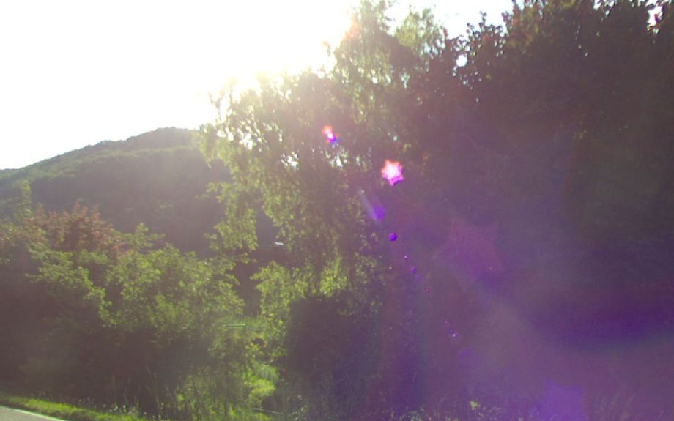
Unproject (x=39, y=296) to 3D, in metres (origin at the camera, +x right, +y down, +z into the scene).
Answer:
(-7.49, 2.20, 19.60)

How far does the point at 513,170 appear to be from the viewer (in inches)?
361

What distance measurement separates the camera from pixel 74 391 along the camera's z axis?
18.3 m

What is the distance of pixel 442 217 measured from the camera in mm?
9741

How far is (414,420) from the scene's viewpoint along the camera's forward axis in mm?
12145

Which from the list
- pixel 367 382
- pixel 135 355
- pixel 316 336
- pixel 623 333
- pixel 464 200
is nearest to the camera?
pixel 623 333

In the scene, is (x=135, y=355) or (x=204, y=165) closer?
(x=135, y=355)

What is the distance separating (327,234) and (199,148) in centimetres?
462

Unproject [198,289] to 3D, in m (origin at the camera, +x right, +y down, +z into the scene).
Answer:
(-3.29, 1.88, 18.12)

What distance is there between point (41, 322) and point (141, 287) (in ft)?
13.5

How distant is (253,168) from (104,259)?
5.89 metres

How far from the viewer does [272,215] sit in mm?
20735

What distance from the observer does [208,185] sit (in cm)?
1846

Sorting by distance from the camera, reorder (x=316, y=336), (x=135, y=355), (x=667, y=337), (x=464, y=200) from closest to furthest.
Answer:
(x=667, y=337)
(x=464, y=200)
(x=316, y=336)
(x=135, y=355)

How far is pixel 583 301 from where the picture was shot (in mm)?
8312

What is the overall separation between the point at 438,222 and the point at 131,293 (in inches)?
415

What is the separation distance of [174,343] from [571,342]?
877 centimetres

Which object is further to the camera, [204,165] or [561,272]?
[204,165]

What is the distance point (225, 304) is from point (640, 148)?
42.4ft

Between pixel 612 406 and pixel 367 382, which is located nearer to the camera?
pixel 612 406

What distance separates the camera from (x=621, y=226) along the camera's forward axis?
29.5 feet

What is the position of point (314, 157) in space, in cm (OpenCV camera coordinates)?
(-40, -100, 1485)

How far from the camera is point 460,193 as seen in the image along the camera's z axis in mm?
9877
